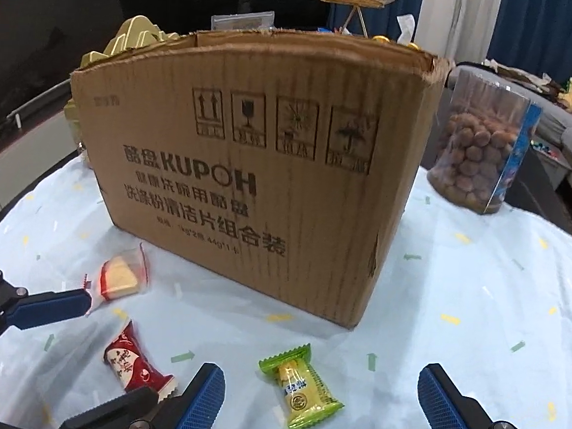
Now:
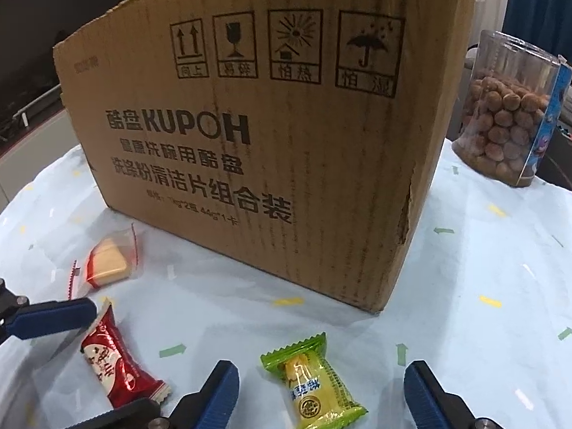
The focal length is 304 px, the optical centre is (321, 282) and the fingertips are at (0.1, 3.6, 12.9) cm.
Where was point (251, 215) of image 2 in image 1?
[252, 248]
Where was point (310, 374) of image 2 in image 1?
[298, 375]
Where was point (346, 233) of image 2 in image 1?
[328, 268]
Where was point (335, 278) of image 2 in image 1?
[318, 301]
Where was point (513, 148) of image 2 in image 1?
[482, 180]
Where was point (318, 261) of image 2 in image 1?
[305, 287]
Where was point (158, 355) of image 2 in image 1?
[170, 360]
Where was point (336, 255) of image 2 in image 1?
[320, 284]
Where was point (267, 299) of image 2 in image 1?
[261, 315]
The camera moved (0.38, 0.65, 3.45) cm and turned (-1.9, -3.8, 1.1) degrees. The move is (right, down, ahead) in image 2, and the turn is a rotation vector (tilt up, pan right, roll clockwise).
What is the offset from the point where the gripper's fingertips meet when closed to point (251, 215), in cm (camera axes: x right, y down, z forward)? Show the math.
Same point in image 1: (252, 248)
Lens distortion: too large to triangulate
Depth by eye ~ 13.3 cm
Right of the camera ~ -3.2 cm
Down from the camera ~ -3.0 cm
From the fingertips = (right, down, depth) - fingertips = (-3.2, -3.0, 13.3) - (0.1, 3.6, 12.9) = (-3.3, -6.6, 0.4) cm
If I closed now, would that point be between the fingertips? no
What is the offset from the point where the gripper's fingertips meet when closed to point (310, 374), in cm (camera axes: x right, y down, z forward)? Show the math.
Same point in image 1: (298, 375)
Lens distortion: small
With the camera's turn undone = (298, 375) rotated by (1.9, 3.8, -1.1) degrees = (320, 364)
Shift in x = 320 - 310 = 10 px
Pixels from centre = 320 - 321 = -1 px
Depth = (focal length * move right - pixels from centre * move ahead) / shift = (304 * 0.38 - (-1) * 3.45) / 10 = (115.52 - (-3.45)) / 10 = 118.97 / 10 = 11.9 cm
Right of the camera = (x - centre x) * depth / focal length = (310 - 321) * 11.9 / 304 = -0.4 cm
Down from the camera = (y - centre y) * depth / focal length = (374 - 282) * 11.9 / 304 = 3.6 cm
From the fingertips = (right, down, depth) - fingertips = (-0.4, 3.6, 11.9) - (0.1, 3.6, 12.9) = (-0.5, 0.0, -1.0) cm
If I closed now, would that point be between the fingertips? yes
